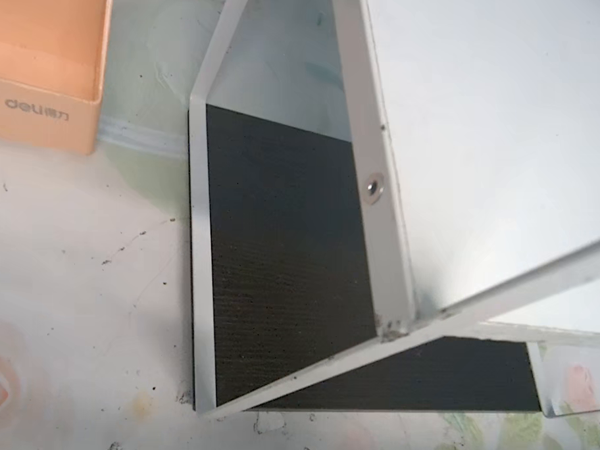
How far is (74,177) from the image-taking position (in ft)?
0.835

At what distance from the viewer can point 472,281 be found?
118mm

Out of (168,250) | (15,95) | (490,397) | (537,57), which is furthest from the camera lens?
(490,397)

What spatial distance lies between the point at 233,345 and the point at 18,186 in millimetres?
149

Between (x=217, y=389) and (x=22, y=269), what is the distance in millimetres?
123

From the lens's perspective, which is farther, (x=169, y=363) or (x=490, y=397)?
(x=490, y=397)

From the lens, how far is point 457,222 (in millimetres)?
125

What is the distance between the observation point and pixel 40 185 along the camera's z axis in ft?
0.796

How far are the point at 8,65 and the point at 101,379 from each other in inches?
7.12

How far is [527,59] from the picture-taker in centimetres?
17.8

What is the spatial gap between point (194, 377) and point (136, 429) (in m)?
0.042

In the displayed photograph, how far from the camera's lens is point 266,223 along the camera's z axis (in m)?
0.301

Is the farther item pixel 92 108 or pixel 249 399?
pixel 92 108

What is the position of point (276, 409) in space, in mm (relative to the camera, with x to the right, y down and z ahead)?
(-14, 105, 255)

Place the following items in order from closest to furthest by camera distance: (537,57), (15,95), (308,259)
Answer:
(537,57) < (15,95) < (308,259)

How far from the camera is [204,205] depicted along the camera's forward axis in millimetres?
281

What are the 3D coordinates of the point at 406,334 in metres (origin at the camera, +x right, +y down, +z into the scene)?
(0.024, 0.025, 0.106)

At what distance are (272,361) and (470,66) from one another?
174 millimetres

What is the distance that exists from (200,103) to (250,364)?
6.58 inches

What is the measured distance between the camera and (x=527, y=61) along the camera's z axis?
17.8 centimetres

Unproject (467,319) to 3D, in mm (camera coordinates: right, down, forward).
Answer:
(34, 19, 98)

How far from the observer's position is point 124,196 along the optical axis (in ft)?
0.874

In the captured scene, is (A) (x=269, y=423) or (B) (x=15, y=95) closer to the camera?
(B) (x=15, y=95)
